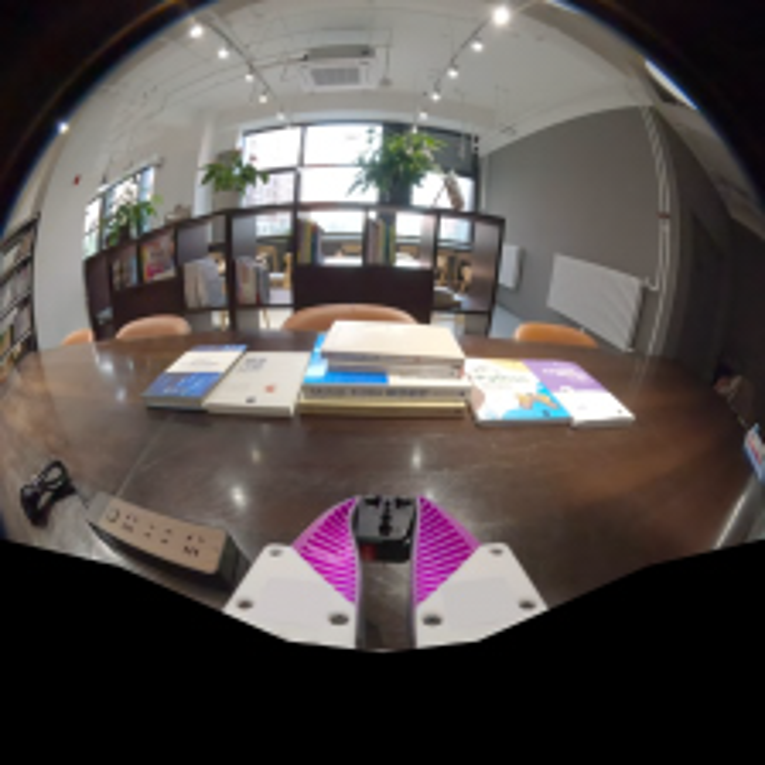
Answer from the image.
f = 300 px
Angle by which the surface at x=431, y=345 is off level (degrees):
1
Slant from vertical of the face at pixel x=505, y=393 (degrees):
90
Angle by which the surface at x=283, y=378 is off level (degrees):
1
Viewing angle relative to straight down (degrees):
61
